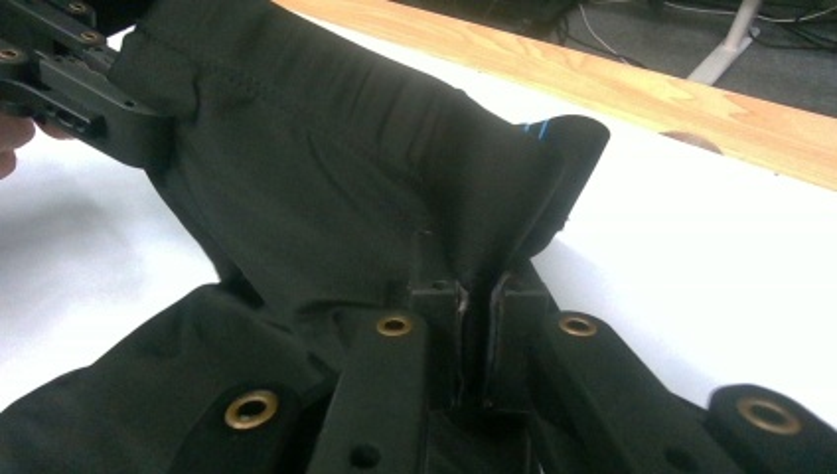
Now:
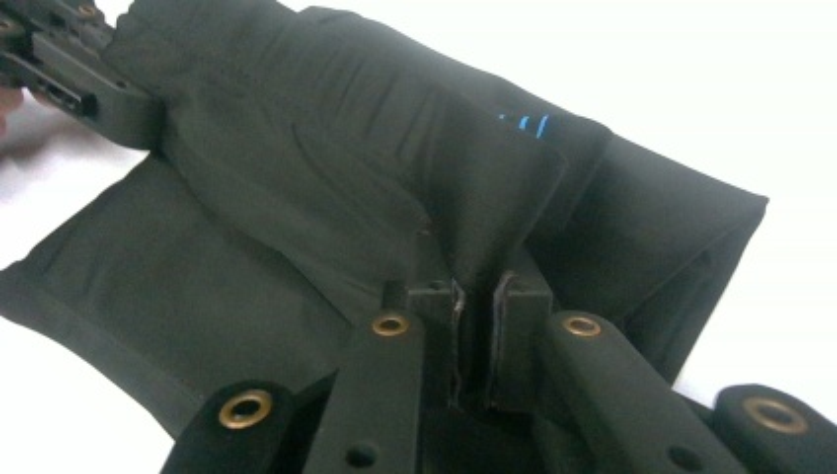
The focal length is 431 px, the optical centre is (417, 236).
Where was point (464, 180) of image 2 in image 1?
moved
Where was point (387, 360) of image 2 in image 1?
on the gripper
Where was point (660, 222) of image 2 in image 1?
out of view
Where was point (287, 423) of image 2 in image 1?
on the gripper
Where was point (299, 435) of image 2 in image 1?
on the gripper
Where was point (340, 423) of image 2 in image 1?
on the gripper
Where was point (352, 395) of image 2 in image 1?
on the gripper
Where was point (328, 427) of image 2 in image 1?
on the gripper
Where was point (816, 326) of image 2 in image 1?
out of view
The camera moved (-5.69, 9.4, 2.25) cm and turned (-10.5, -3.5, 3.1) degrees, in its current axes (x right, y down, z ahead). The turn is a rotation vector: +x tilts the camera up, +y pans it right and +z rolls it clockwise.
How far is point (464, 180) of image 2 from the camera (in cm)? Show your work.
Same point in image 1: it moved, so can't triangulate
Estimated depth ≈ 10.1 cm
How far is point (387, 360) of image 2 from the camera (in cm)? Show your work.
Same point in image 1: it moves with the camera, so can't triangulate
Estimated depth ≈ 6.3 cm
